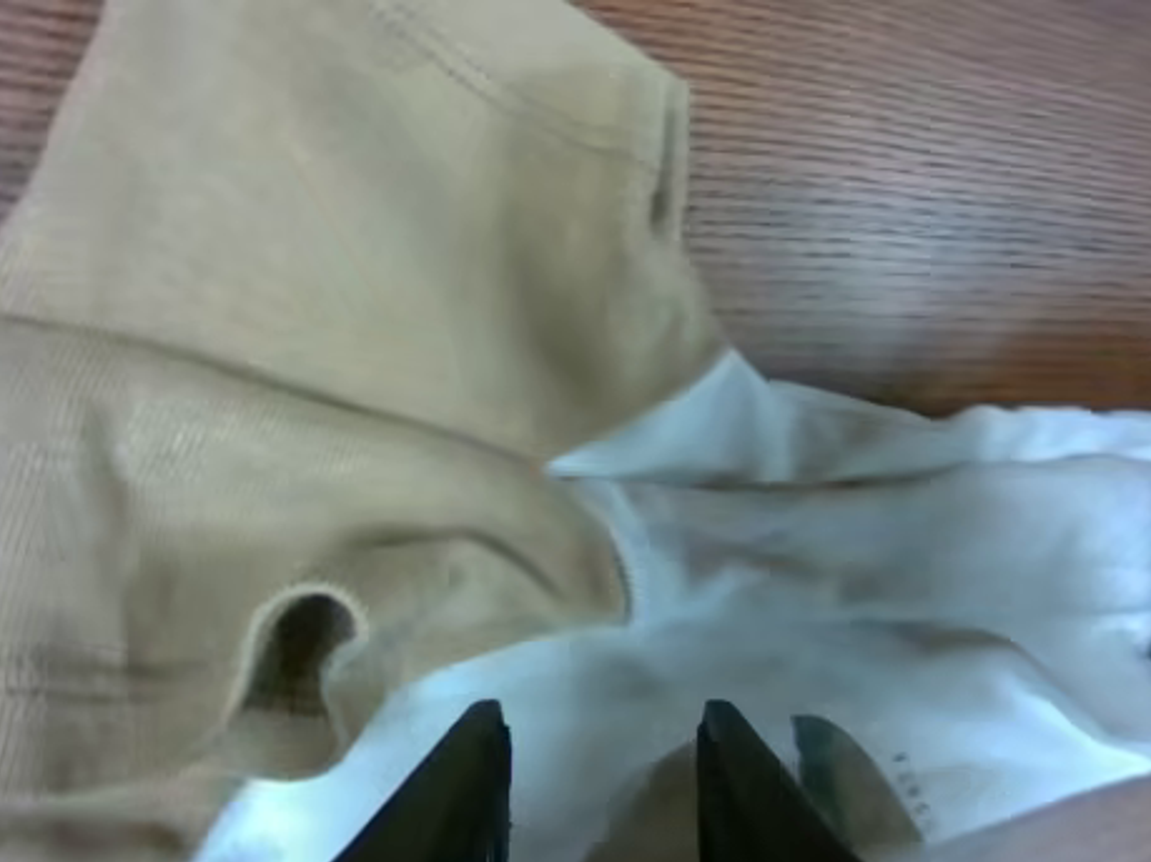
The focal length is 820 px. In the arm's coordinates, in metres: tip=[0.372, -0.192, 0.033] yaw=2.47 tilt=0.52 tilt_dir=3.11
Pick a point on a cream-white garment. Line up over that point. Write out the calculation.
Cream-white garment: pixel (906, 575)
Spot straight below the gripper: (501, 627)
Error right in the picture ≈ 0.084 m
Error up in the picture ≈ -0.002 m
Picture right, in the arm's axes = (cos(yaw), sin(yaw)) = (cos(2.47), sin(2.47)) = (-0.783, 0.622)
Picture up, in the arm's axes = (-sin(yaw), cos(yaw)) = (-0.622, -0.783)
Move = error right · picture right + error up · picture up = 0.084 · (-0.783, 0.622) + (-0.002) · (-0.622, -0.783) = (-0.065, 0.054) m
Target = tip + move = (0.372, -0.192) + (-0.065, 0.054) = (0.307, -0.138) m
Distance to move = √((-0.065)² + 0.054²) = 0.085 m
Lined up already (within 0.02 m)? 0.085 ≥ 0.02, so no
